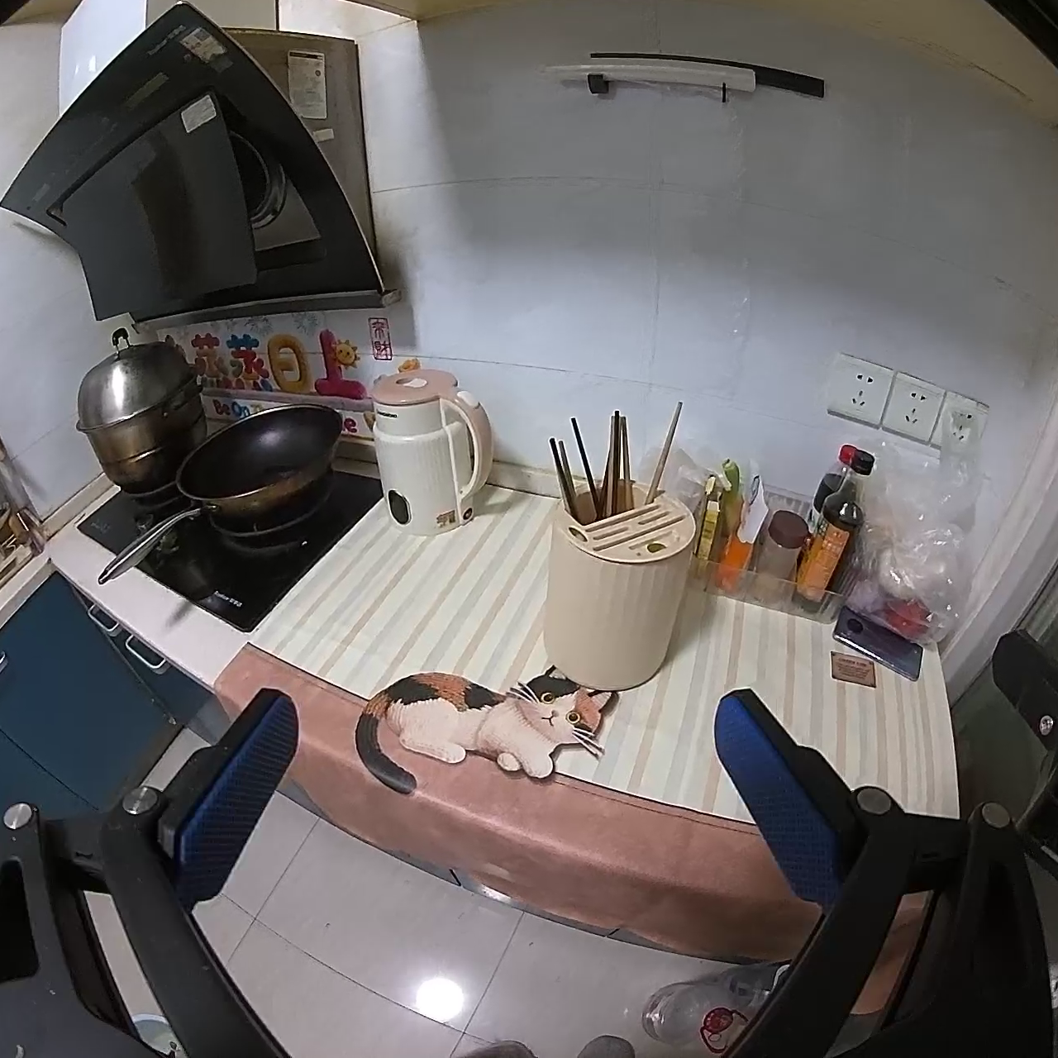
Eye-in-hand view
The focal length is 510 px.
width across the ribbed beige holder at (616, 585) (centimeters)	14.1
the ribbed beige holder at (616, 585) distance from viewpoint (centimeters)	46.6
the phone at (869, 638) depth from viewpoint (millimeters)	579
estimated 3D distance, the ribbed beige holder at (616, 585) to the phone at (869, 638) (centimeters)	44.2
